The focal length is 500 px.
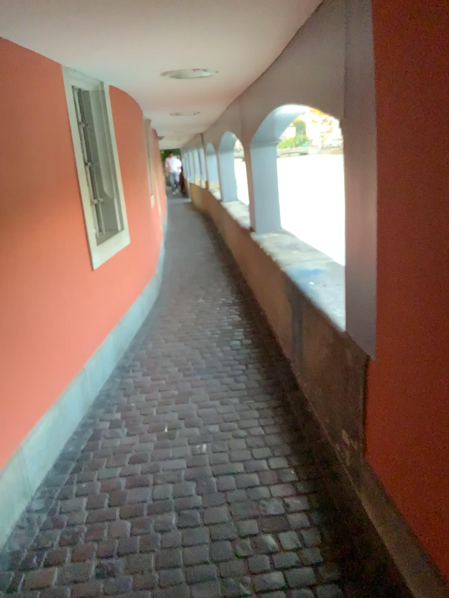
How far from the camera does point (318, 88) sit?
228 centimetres

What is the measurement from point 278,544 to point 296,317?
4.44 feet

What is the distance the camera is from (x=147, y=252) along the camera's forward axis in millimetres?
4953

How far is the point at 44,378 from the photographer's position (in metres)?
2.45

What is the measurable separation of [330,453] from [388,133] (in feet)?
4.88

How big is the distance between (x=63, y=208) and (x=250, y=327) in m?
1.89

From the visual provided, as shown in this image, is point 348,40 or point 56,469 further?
point 56,469

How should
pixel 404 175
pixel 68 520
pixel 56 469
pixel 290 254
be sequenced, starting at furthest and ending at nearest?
1. pixel 290 254
2. pixel 56 469
3. pixel 68 520
4. pixel 404 175

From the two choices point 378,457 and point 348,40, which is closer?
point 348,40

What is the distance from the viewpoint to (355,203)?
6.07 ft

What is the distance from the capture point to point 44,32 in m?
2.20

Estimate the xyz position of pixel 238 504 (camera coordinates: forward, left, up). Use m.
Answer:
(2.08, -0.06, -0.88)

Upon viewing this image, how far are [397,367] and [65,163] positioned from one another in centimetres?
219

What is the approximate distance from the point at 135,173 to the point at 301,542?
3.53 metres

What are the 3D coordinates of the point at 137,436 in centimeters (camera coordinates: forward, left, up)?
(265, 45, -76)

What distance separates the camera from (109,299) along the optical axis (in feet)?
12.0

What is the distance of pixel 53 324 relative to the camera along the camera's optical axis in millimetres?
2598

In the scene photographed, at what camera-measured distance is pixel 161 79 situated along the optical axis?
3645 millimetres

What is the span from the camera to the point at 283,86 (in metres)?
3.01

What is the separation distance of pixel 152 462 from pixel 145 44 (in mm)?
2066

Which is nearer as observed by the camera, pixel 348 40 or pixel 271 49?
pixel 348 40

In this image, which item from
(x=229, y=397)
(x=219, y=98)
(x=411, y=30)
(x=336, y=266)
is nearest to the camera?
(x=411, y=30)

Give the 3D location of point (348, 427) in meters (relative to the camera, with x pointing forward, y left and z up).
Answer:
(2.17, -0.54, -0.58)
